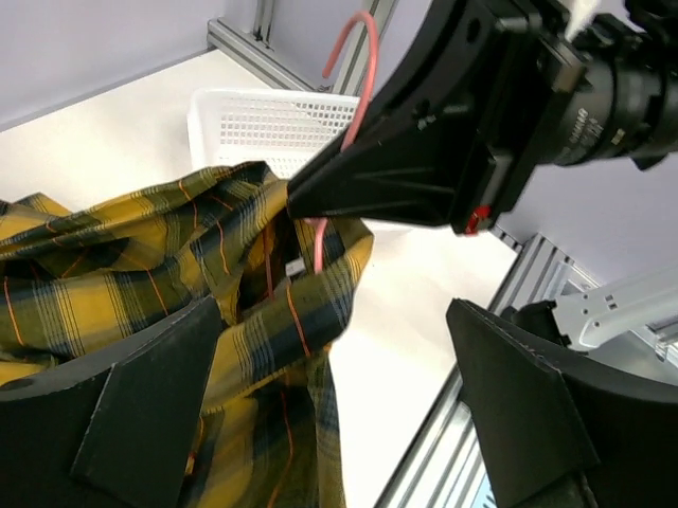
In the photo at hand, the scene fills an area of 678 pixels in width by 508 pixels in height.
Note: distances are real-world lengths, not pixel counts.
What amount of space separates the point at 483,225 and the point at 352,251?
6.7 cm

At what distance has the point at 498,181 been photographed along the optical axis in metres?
0.180

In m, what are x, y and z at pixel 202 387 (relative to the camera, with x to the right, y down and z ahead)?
(-0.043, 0.040, 0.128)

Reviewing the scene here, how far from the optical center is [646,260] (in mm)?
729

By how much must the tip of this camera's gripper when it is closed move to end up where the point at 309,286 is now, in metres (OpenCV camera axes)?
(-0.014, -0.005, 0.061)

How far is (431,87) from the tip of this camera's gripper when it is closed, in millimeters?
96

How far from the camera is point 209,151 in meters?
0.622

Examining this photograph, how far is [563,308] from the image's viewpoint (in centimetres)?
50.3

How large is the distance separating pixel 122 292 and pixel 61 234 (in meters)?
0.085

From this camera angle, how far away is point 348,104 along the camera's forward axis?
68.9 centimetres

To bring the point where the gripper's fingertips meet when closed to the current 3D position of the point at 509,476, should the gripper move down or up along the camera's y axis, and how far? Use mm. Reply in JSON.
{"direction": "down", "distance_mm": 33}

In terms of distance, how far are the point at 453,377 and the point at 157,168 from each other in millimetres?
540

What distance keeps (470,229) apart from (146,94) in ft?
2.231

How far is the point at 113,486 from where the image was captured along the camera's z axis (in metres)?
0.079

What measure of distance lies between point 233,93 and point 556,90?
0.552 m

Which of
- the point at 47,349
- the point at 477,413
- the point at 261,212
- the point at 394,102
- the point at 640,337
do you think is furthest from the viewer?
the point at 640,337

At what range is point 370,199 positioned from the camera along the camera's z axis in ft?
0.665

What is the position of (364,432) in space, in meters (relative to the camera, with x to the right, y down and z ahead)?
(0.031, 0.220, 0.518)

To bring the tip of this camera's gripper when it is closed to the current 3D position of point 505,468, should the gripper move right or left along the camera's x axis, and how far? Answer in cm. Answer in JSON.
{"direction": "right", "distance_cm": 4.2}

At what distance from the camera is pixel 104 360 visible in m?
0.090

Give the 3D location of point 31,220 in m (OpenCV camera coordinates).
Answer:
(-0.358, -0.043, 0.473)

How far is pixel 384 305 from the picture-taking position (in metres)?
0.624

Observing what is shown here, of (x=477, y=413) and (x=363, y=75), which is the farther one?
(x=363, y=75)

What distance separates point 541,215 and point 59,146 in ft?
2.703

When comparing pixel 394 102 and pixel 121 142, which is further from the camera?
pixel 121 142

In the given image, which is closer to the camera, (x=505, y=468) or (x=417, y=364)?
(x=505, y=468)

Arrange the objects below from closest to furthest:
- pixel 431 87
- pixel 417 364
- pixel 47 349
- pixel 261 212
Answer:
pixel 431 87, pixel 261 212, pixel 47 349, pixel 417 364
